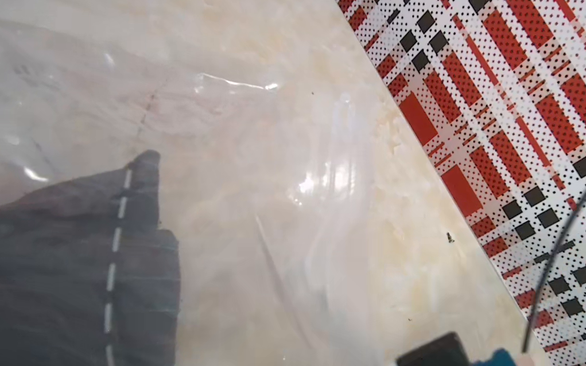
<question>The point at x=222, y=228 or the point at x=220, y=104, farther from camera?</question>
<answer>The point at x=220, y=104.</answer>
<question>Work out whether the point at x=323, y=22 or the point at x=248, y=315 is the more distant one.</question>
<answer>The point at x=323, y=22.</answer>
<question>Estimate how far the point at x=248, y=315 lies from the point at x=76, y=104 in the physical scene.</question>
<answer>Roughly 14.6 cm.</answer>
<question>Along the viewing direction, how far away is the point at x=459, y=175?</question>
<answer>Roughly 49.5 cm.</answer>
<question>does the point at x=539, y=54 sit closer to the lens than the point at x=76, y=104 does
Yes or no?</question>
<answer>No.</answer>
